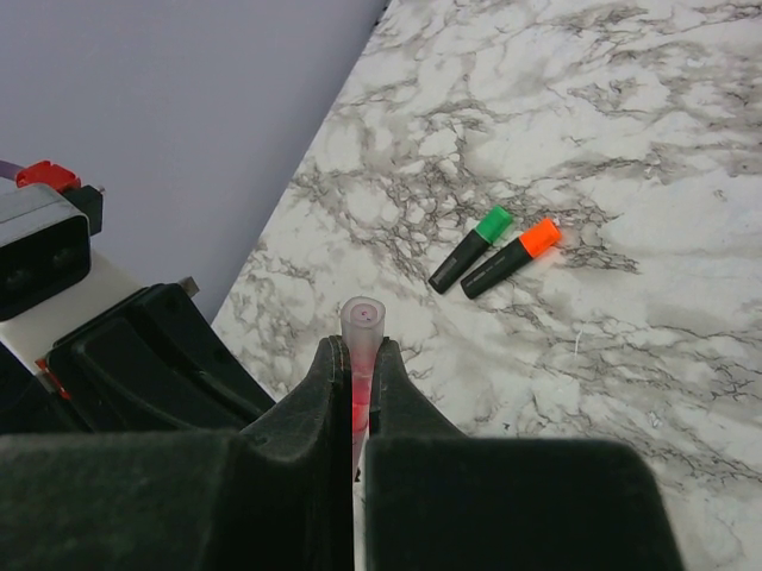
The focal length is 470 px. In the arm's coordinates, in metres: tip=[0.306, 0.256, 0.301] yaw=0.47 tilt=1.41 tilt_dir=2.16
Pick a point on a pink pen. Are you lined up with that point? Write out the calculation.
Pink pen: pixel (363, 314)
Going straight down, the gripper lands at: (605, 457)
Offset right in the picture: about 0.013 m (as if seen from straight overhead; perspective puts the point's pixel left of the landing spot)
Offset up in the picture: about 0.002 m
Picture right, in the arm's axes = (cos(yaw), sin(yaw)) = (cos(0.47), sin(0.47)) = (0.892, 0.453)
Picture up, in the arm's axes = (-sin(yaw), cos(yaw)) = (-0.453, 0.892)
Move = offset right * picture right + offset up * picture up = 0.013 * (0.892, 0.453) + 0.002 * (-0.453, 0.892) = (0.011, 0.008) m
Goal = tip + move = (0.306, 0.256) + (0.011, 0.008) = (0.317, 0.264) m
Length of the move = sqrt(0.011^2 + 0.008^2) = 0.014 m
Lined up (within 0.02 m)? 0.014 < 0.02, so yes
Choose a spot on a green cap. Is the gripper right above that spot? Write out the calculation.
Green cap: pixel (498, 219)
Going straight down, the gripper lands at: (605, 457)
Offset right in the picture: about -0.046 m
Offset up in the picture: about 0.228 m
Picture right, in the arm's axes = (cos(yaw), sin(yaw)) = (cos(0.47), sin(0.47)) = (0.892, 0.453)
Picture up, in the arm's axes = (-sin(yaw), cos(yaw)) = (-0.453, 0.892)
Move = offset right * picture right + offset up * picture up = -0.046 * (0.892, 0.453) + 0.228 * (-0.453, 0.892) = (-0.144, 0.183) m
Goal = tip + move = (0.306, 0.256) + (-0.144, 0.183) = (0.162, 0.439) m
Length of the move = sqrt((-0.144)^2 + 0.183^2) = 0.233 m
Lined up (within 0.02 m)? 0.233 >= 0.02, so no
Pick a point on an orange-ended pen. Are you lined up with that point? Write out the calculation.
Orange-ended pen: pixel (541, 237)
Going straight down, the gripper lands at: (605, 457)
Offset right in the picture: about -0.008 m
Offset up in the picture: about 0.191 m
Picture right, in the arm's axes = (cos(yaw), sin(yaw)) = (cos(0.47), sin(0.47)) = (0.892, 0.453)
Picture up, in the arm's axes = (-sin(yaw), cos(yaw)) = (-0.453, 0.892)
Move = offset right * picture right + offset up * picture up = -0.008 * (0.892, 0.453) + 0.191 * (-0.453, 0.892) = (-0.094, 0.167) m
Goal = tip + move = (0.306, 0.256) + (-0.094, 0.167) = (0.212, 0.423) m
Length of the move = sqrt((-0.094)^2 + 0.167^2) = 0.192 m
Lined up (within 0.02 m)? 0.192 >= 0.02, so no
